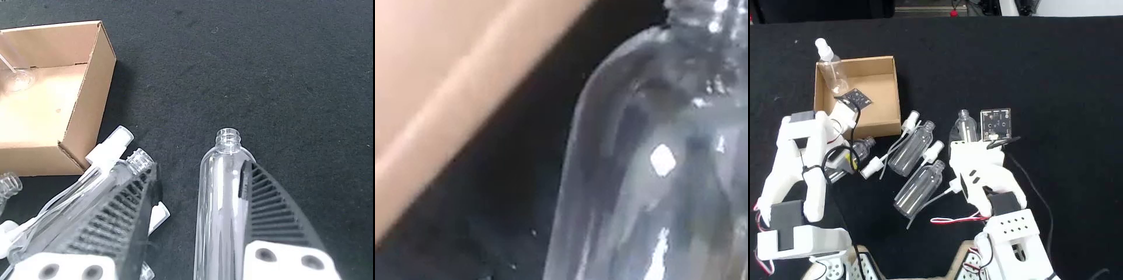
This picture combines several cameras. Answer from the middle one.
**Estimate the distance from the camera to point 713,69.**
about 10.1 centimetres

**I want to know how far point 568,86 is from the camera.**
about 13.8 centimetres

**Point 597,270 vs point 378,0: is the first one nearer the camera? (yes/no)**
yes

**Tell me how far into the scene point 532,127 sits, measured from the camera.**
about 14.1 centimetres

**Need depth of point 588,41 from the camera.**
about 13.5 centimetres

**From where this photo was taken, how far away is point 528,157?**
about 14.3 centimetres

**Distance between point 528,157 and point 588,41 please**
about 2.8 centimetres

